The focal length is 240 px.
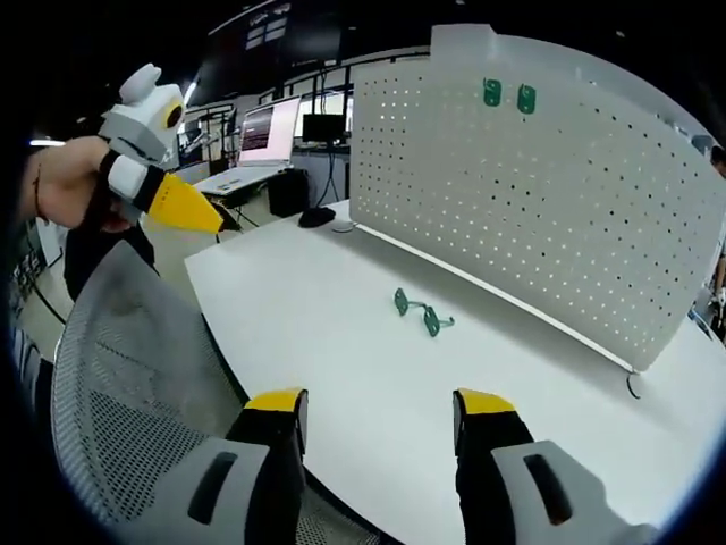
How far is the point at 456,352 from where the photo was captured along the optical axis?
27.4 centimetres

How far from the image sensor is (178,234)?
2.242 meters

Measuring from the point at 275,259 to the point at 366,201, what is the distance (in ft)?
0.750

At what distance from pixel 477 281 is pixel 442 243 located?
9.0 cm

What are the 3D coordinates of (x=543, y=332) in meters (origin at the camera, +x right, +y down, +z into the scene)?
(0.257, 0.082, 0.301)

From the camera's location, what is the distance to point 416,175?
1.284ft

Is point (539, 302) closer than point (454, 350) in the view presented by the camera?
No

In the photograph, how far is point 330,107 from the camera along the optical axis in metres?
3.884

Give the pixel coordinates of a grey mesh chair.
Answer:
[125,386]

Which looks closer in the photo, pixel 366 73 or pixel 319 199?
pixel 366 73

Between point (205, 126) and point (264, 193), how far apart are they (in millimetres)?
2601

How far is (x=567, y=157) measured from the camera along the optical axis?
209 mm

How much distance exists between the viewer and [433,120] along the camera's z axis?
0.321 m

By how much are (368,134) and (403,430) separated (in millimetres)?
492

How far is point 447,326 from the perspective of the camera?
12.24 inches

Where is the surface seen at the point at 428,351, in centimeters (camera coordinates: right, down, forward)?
(6.1, 8.7, 27.5)

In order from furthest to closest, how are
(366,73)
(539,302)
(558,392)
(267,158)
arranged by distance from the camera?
(267,158)
(366,73)
(539,302)
(558,392)

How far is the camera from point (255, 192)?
10.681 ft
